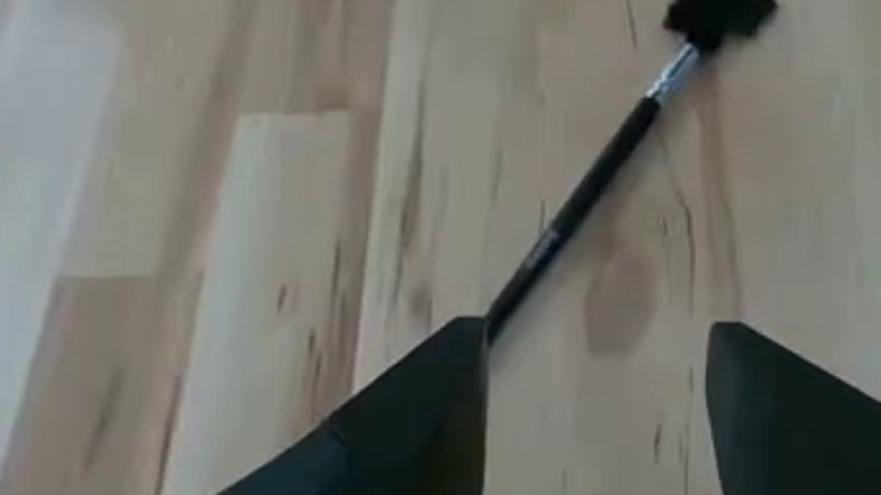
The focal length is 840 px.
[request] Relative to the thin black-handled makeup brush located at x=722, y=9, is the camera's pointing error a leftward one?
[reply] Yes
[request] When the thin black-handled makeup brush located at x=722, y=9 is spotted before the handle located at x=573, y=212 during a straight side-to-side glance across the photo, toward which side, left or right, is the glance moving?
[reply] Left
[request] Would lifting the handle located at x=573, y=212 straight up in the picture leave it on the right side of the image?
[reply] Yes
